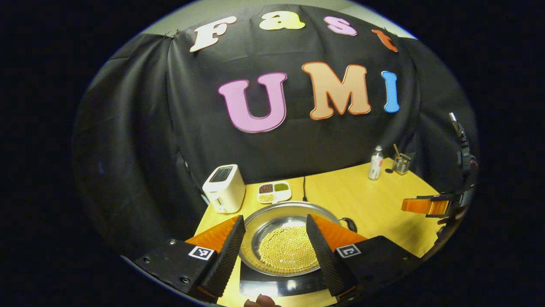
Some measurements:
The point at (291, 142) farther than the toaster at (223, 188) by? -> 16.5 cm behind.
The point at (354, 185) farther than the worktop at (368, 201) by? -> 12.5 cm behind.
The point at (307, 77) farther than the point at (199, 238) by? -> 41.8 cm behind.
